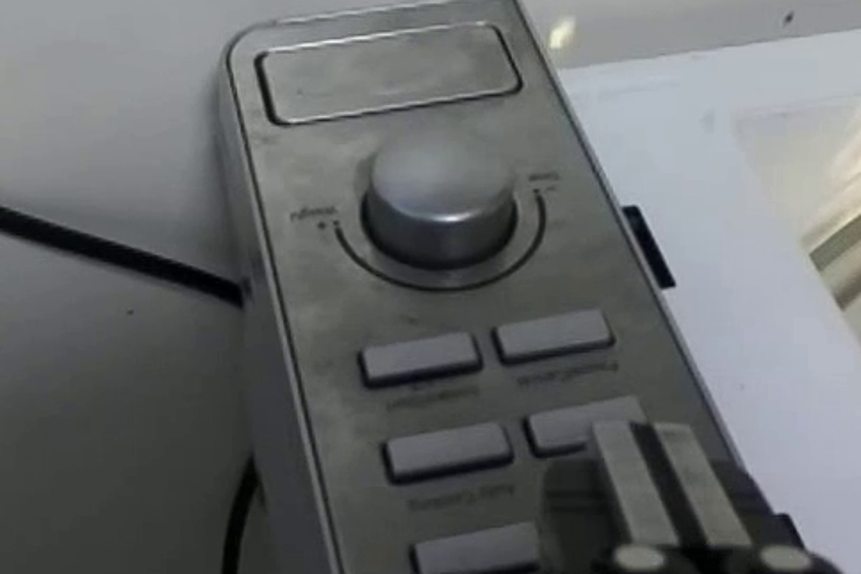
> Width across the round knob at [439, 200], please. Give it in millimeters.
32 millimeters
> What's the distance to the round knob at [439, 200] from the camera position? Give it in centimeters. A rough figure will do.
25 centimeters
